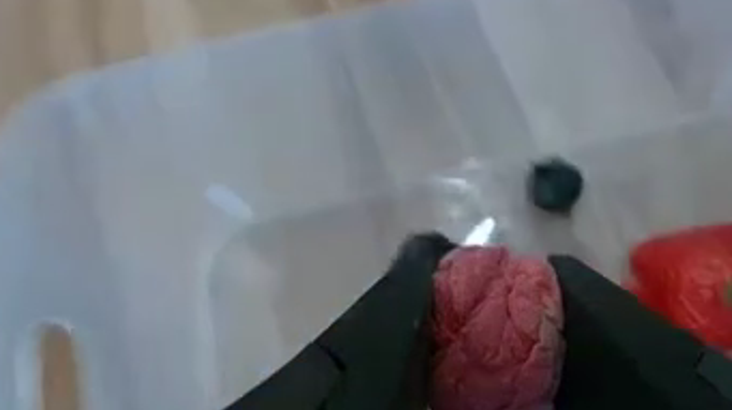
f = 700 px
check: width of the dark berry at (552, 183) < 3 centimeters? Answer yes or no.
Yes.
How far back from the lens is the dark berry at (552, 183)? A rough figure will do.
18 centimeters.
